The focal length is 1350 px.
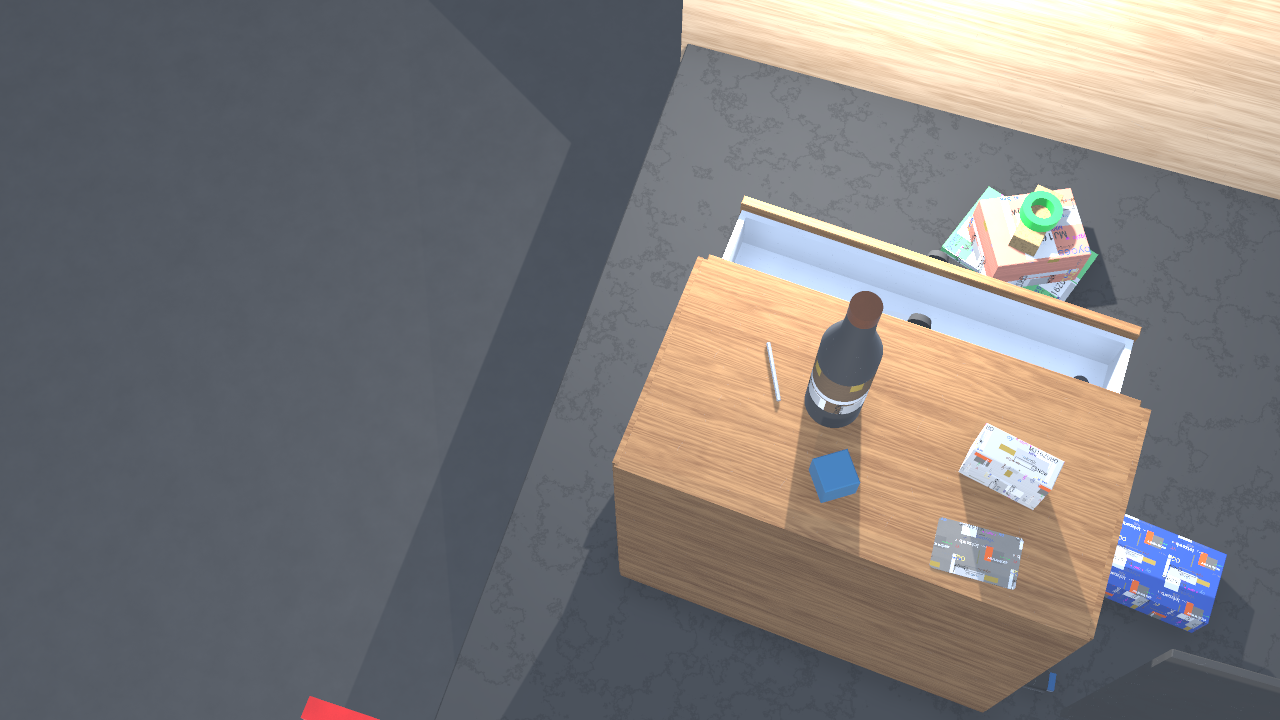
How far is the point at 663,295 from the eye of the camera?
1.96 meters

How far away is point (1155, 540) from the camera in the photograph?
1.75 meters

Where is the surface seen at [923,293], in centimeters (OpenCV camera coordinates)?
(34.3, -8.0, 162.7)

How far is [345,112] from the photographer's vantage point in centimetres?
288.8

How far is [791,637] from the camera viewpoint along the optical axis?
1.75m

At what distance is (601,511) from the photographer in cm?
182.9

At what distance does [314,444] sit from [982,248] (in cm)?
133.7

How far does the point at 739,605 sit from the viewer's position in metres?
1.70

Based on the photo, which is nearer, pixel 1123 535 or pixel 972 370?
pixel 972 370

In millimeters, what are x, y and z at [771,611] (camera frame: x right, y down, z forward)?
(163, 311, 1666)

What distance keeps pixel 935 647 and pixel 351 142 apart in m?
1.81

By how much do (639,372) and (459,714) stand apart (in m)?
0.53

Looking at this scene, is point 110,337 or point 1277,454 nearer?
point 1277,454

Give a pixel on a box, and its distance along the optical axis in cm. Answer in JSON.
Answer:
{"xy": [1017, 265], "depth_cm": 187.6}

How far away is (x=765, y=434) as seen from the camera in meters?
1.40

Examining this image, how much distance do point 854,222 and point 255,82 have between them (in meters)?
1.52

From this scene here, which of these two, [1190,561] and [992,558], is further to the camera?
[1190,561]

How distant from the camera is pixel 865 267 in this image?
162.4cm
